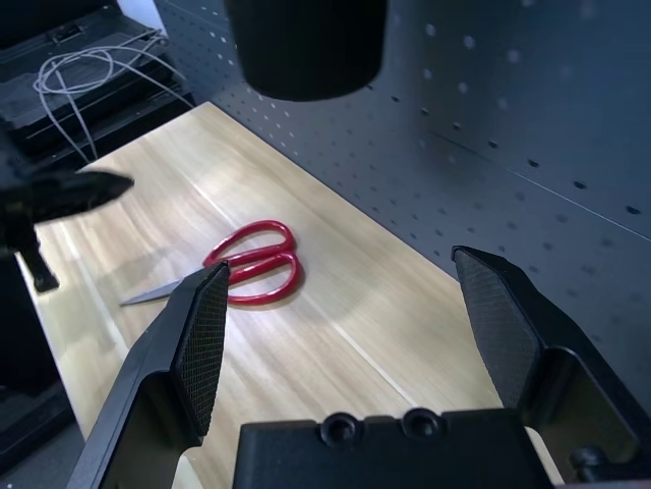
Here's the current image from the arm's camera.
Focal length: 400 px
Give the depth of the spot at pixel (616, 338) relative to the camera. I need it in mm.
Roughly 216 millimetres.
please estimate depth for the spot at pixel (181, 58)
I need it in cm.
Depth: 49.8 centimetres.
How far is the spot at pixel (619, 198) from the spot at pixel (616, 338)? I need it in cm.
About 9.1 centimetres.
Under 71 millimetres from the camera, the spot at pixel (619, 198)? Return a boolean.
False
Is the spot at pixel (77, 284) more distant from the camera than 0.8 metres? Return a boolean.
False
